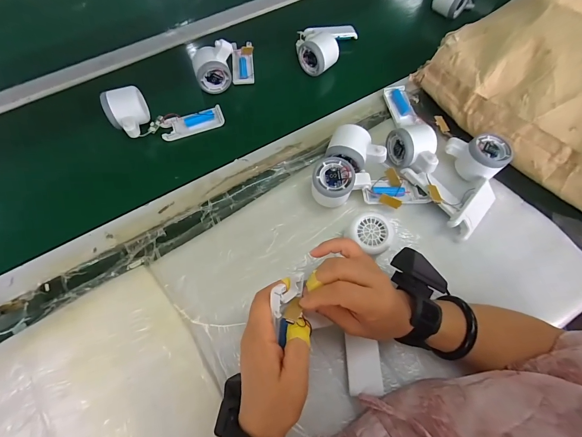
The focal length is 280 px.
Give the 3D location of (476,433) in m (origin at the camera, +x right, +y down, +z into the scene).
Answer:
(0.147, 0.170, 0.223)

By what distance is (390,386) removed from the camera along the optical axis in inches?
13.21

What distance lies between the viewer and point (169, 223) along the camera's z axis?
0.413 meters

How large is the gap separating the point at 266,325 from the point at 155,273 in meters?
0.207

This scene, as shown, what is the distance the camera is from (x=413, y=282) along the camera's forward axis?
0.999ft

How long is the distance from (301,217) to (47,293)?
1.163 ft

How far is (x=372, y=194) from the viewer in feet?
1.343

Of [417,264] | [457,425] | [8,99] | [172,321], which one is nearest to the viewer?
[457,425]

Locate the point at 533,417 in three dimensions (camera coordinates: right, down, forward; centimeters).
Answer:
(17.9, 14.7, 20.8)

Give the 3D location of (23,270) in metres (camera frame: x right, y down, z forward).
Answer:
(-0.363, 0.071, 0.382)

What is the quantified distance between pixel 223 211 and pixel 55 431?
1.019 ft

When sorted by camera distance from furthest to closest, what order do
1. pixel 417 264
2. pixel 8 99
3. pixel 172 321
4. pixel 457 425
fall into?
pixel 8 99 → pixel 172 321 → pixel 417 264 → pixel 457 425

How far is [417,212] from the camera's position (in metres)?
0.420

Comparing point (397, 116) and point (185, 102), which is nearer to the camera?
point (397, 116)

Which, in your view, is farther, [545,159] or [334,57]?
[334,57]

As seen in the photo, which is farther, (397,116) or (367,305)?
(397,116)

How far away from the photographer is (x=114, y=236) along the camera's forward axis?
1.332 feet

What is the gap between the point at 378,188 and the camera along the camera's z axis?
41.6 cm

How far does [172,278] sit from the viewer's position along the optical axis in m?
0.377

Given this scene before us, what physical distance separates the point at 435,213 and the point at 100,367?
47.8cm

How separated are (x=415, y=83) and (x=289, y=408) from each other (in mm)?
541

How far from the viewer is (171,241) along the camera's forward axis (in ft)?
1.322

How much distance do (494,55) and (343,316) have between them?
0.463 m
